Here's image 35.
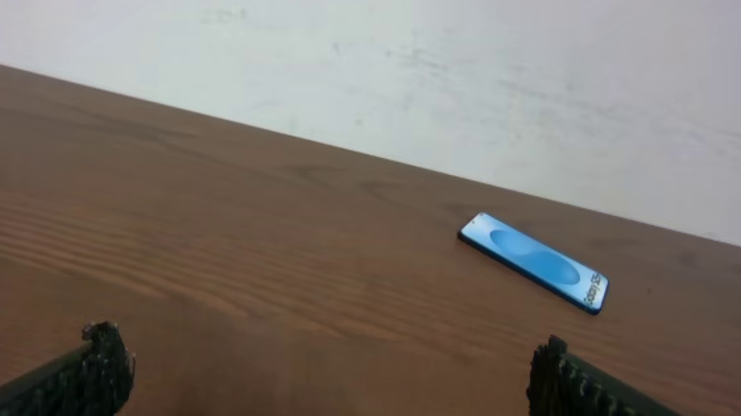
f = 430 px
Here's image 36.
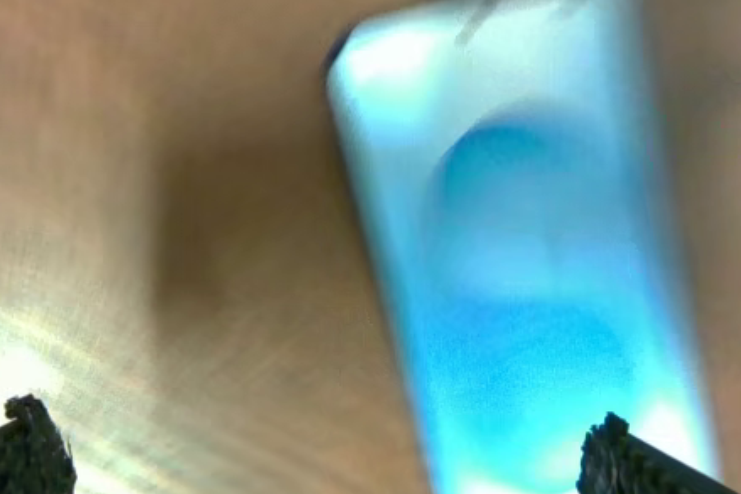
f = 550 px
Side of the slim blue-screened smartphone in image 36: right.
